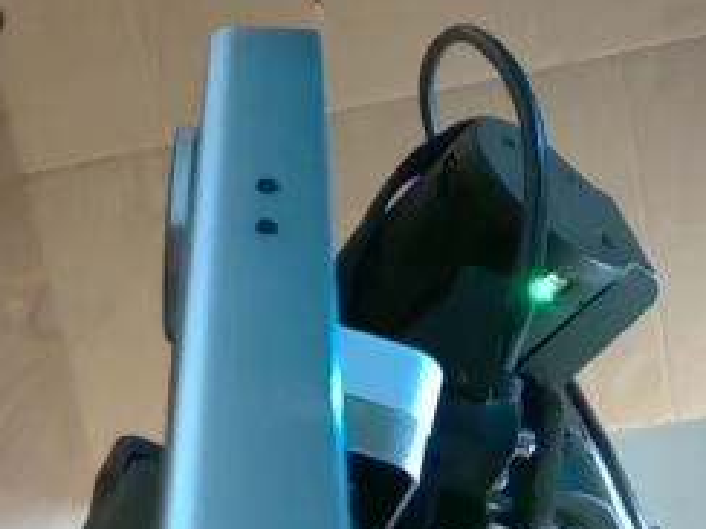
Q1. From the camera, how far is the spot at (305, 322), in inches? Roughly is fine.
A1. 3 in

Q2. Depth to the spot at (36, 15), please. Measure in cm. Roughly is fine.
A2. 98 cm

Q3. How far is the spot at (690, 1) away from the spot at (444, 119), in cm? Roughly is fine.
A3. 27 cm

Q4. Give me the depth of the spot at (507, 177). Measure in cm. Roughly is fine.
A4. 27 cm

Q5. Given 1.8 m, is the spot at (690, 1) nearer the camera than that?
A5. Yep

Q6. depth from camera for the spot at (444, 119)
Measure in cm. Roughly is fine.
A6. 103 cm

